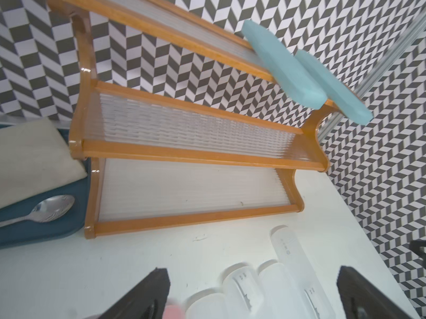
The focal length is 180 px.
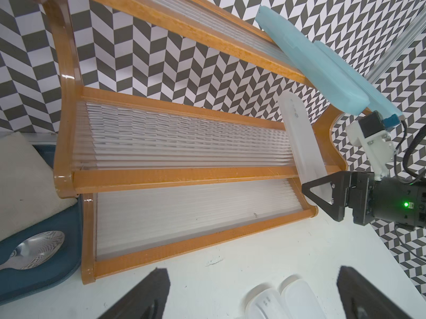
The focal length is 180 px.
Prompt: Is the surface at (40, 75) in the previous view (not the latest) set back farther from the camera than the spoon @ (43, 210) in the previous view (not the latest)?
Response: Yes.

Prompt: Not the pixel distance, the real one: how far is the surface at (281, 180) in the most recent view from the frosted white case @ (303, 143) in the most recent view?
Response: 0.219 m.

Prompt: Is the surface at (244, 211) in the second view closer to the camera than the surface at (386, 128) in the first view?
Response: Yes.

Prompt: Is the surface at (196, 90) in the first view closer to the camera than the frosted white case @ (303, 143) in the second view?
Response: No.

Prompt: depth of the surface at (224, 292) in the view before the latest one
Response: 0.326 m.

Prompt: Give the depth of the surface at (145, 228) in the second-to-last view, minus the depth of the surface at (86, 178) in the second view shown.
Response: 0.154 m.

